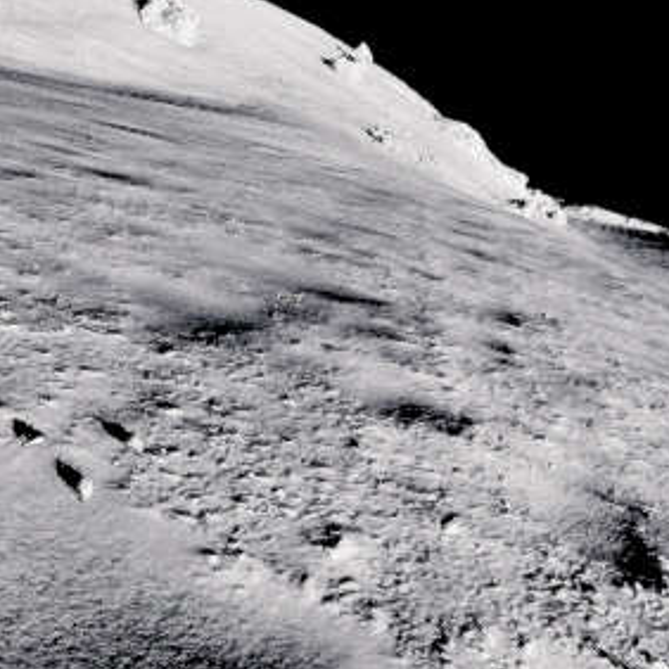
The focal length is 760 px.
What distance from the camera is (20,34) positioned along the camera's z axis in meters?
41.9

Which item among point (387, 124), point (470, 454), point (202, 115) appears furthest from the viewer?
point (387, 124)

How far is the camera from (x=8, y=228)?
14.7 feet

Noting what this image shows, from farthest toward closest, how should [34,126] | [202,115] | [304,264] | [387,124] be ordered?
[387,124] > [202,115] > [34,126] > [304,264]

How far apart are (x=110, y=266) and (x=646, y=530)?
3.07 meters

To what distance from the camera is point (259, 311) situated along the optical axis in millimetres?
4576

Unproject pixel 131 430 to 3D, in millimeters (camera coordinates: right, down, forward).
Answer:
(-699, 302, 2709)

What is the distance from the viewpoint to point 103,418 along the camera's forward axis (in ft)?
8.92

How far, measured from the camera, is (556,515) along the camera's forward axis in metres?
3.38

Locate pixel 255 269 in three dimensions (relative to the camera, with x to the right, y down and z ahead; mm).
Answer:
(-590, -512, 5574)

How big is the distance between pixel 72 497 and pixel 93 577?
0.33 m

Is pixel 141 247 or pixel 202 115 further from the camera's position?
pixel 202 115

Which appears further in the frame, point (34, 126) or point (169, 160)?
point (169, 160)

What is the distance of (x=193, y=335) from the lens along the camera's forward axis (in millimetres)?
3799

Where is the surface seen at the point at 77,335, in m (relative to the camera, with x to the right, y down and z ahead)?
(-1.11, -0.02, 3.30)

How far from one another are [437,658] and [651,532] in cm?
184

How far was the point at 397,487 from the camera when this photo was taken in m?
3.03

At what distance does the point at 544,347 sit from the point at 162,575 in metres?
5.09

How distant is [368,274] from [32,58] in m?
38.6

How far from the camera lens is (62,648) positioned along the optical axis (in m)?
1.75

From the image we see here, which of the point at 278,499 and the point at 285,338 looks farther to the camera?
the point at 285,338

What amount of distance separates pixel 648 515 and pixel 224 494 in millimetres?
2250

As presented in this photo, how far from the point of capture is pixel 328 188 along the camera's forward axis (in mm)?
13032
